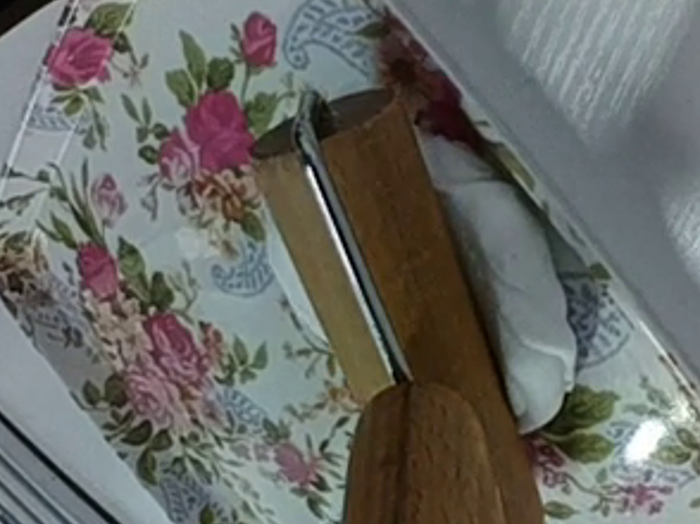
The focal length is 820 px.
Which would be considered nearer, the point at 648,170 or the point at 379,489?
the point at 379,489

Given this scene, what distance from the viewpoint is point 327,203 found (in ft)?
0.445

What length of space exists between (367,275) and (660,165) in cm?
5.7

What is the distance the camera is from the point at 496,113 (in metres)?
0.157

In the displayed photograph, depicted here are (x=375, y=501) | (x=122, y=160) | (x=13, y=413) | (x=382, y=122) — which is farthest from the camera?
(x=13, y=413)

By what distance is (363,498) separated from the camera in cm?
11.5

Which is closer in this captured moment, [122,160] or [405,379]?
[405,379]

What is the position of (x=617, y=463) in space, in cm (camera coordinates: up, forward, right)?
(-4.6, 17.5, 6.0)

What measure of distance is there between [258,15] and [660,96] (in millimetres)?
92

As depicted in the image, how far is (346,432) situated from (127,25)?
12.6 cm

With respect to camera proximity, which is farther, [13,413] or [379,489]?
[13,413]

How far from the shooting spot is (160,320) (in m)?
0.257

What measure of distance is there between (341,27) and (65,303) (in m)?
0.170

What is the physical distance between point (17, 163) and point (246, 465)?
129mm

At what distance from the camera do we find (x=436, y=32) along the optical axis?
0.519 feet

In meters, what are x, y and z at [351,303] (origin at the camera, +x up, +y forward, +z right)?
(-0.007, 0.141, 0.000)

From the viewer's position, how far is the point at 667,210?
0.144m

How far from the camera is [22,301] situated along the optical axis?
12.08 inches

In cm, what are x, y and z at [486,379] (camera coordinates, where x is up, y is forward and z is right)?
(-2.2, 15.3, 2.6)

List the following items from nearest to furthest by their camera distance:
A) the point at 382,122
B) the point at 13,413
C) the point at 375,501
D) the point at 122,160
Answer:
the point at 375,501
the point at 382,122
the point at 122,160
the point at 13,413

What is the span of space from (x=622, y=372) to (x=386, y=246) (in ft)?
0.201

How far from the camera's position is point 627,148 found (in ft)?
0.472

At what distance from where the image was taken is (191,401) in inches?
10.54
